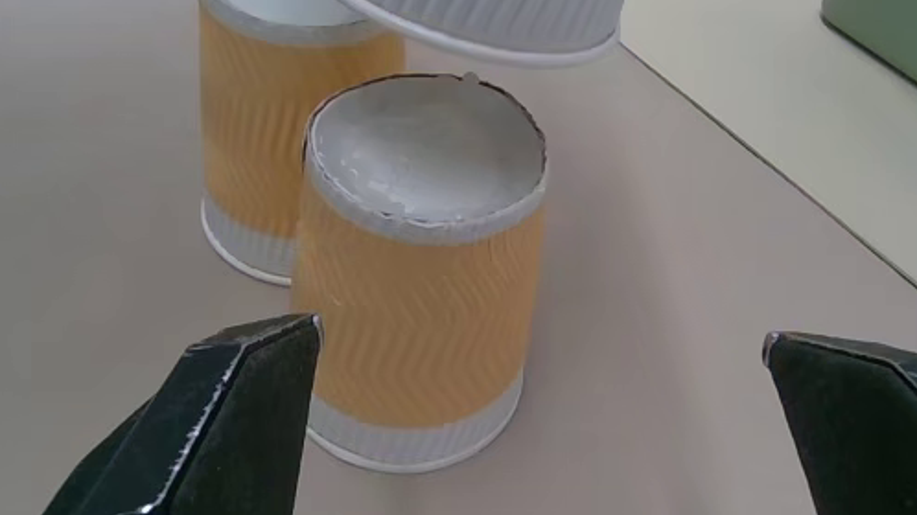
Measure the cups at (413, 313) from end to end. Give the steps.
Actual size ≈ 10.3 cm
Edges: (402, 471), (432, 75)
Size in the image = √((432 - 402)² + (471 - 75)²) = 397 px
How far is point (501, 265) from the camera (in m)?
0.163
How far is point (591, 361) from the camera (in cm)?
23.2
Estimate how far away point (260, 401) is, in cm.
7.7
